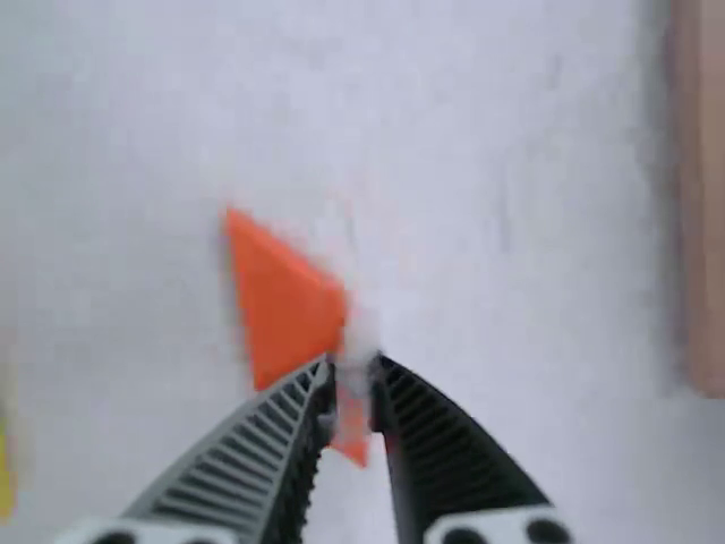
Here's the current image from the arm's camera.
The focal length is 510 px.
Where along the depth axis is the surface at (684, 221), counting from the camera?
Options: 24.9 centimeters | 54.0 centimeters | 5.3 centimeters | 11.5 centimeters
11.5 centimeters
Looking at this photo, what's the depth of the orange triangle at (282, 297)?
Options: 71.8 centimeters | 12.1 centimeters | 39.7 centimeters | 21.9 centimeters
12.1 centimeters
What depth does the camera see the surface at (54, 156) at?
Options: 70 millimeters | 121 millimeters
121 millimeters
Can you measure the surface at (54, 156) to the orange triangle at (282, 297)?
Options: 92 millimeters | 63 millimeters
63 millimeters
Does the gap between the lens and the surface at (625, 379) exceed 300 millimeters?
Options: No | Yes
No
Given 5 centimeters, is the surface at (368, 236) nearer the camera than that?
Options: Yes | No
No
